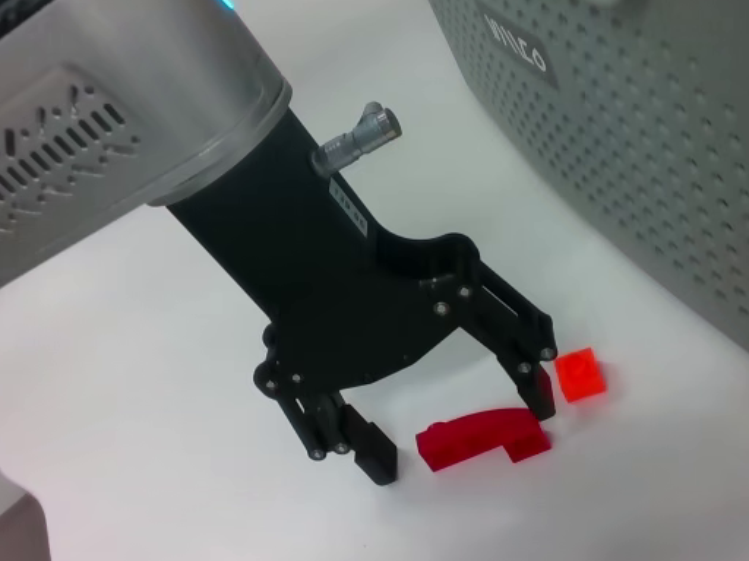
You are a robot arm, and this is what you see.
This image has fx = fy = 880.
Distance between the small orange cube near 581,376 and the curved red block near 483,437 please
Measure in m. 0.044 metres.
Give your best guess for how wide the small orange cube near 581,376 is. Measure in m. 0.016 metres.
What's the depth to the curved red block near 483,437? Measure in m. 0.327 metres.
